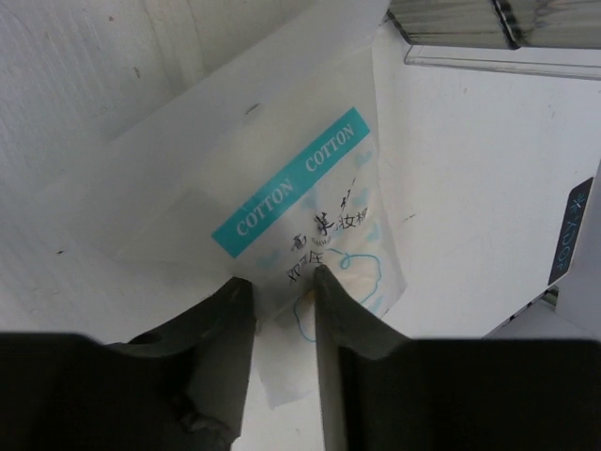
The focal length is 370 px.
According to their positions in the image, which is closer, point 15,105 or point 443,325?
point 15,105

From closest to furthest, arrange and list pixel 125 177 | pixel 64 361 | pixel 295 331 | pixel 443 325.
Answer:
pixel 64 361 < pixel 125 177 < pixel 295 331 < pixel 443 325

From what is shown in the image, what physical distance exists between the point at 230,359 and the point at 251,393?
0.139 meters

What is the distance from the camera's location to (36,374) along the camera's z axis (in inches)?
1.25

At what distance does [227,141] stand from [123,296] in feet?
0.266

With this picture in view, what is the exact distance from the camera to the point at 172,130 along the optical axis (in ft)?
0.401

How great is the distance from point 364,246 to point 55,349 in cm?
12.3

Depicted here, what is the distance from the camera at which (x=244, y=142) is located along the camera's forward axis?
4.55 inches

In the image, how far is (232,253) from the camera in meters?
0.122

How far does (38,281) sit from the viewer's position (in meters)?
0.131

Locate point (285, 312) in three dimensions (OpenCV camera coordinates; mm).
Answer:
(-6, 31, 141)

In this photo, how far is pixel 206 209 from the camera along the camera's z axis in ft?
0.390

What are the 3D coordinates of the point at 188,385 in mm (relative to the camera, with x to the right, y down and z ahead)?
(-18, 24, 57)

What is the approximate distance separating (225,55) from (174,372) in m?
0.115

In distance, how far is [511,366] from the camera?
0.032 meters

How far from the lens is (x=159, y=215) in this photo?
0.126 meters

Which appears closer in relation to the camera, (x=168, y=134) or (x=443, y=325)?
(x=168, y=134)

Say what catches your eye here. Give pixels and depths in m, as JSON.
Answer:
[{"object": "cotton packet", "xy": [300, 179], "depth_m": 0.119}, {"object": "white packet", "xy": [310, 236], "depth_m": 0.129}, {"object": "dark strip", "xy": [568, 236], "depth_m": 0.337}]
